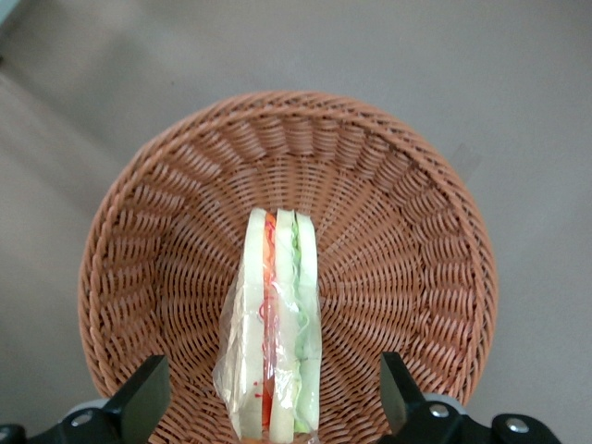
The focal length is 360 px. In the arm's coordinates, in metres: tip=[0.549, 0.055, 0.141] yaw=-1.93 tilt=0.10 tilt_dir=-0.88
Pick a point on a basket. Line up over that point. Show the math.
Basket: pixel (399, 214)
Where the gripper would land: (273, 307)
Error right in the picture ≈ 0.103 m
Error up in the picture ≈ 0.053 m
Picture right, in the arm's axes = (cos(yaw), sin(yaw)) = (cos(-1.93), sin(-1.93)) = (-0.352, -0.936)
Picture up, in the arm's axes = (-sin(yaw), cos(yaw)) = (0.936, -0.352)
Move = error right × picture right + error up × picture up = 0.103 × (-0.352, -0.936) + 0.053 × (0.936, -0.352) = (0.013, -0.115) m
Target = tip + move = (0.549, 0.055) + (0.013, -0.115) = (0.562, -0.060) m
Length of the move = √(0.013² + (-0.115)²) = 0.116 m
Lined up before moving (within 0.02 m)? 0.116 ≥ 0.02, so no
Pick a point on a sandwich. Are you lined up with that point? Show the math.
Sandwich: pixel (277, 324)
Where the gripper would land: (273, 307)
Error right in the picture ≈ 0.003 m
Error up in the picture ≈ -0.008 m
Picture right, in the arm's axes = (cos(yaw), sin(yaw)) = (cos(-1.93), sin(-1.93)) = (-0.352, -0.936)
Picture up, in the arm's axes = (-sin(yaw), cos(yaw)) = (0.936, -0.352)
Move = error right × picture right + error up × picture up = 0.003 × (-0.352, -0.936) + (-0.008) × (0.936, -0.352) = (-0.009, 0.000) m
Target = tip + move = (0.549, 0.055) + (-0.009, 0.000) = (0.540, 0.055) m
Length of the move = √((-0.009)² + 0.000²) = 0.009 m
Lined up (within 0.02 m)? 0.009 < 0.02, so yes
